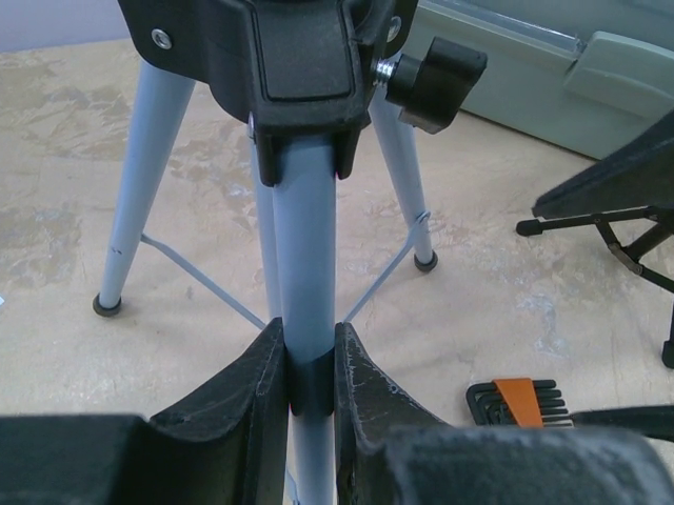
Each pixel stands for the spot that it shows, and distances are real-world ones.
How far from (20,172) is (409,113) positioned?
0.438 m

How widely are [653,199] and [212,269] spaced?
1.019 feet

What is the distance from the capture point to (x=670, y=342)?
367mm

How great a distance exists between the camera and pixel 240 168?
435mm

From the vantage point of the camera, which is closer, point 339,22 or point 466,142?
point 339,22

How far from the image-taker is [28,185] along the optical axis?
40.5cm

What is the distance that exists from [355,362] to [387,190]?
34.7 centimetres

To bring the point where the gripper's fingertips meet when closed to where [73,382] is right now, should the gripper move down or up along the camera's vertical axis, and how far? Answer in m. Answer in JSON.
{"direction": "down", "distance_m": 0.069}

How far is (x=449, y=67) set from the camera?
3.53 inches

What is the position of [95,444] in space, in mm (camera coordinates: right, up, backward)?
(-17, -14, -32)

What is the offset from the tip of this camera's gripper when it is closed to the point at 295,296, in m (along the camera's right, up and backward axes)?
(-0.003, 0.015, 0.042)

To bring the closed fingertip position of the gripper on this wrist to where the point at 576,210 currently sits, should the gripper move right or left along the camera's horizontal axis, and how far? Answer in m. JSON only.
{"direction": "right", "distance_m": 0.100}

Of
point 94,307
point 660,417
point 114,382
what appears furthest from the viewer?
point 94,307

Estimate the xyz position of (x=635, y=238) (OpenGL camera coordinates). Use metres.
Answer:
(0.289, 0.014, -0.435)

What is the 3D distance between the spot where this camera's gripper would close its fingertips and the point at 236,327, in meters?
0.225

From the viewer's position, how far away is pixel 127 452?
0.034m

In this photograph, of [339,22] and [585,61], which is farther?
[585,61]

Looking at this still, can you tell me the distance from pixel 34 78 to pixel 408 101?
20.46 inches

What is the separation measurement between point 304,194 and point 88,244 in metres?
0.355

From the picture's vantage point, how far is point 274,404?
0.091 metres

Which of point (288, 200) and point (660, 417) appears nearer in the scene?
point (288, 200)

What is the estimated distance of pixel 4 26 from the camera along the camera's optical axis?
1.542 feet

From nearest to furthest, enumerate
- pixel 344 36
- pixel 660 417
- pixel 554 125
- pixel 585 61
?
1. pixel 344 36
2. pixel 660 417
3. pixel 585 61
4. pixel 554 125

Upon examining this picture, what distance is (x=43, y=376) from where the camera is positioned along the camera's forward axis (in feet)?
1.075

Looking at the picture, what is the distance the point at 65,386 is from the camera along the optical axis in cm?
32.6

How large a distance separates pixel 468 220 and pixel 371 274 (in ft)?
0.368

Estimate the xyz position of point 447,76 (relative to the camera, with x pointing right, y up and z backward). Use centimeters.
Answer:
(2.2, 3.5, -9.1)
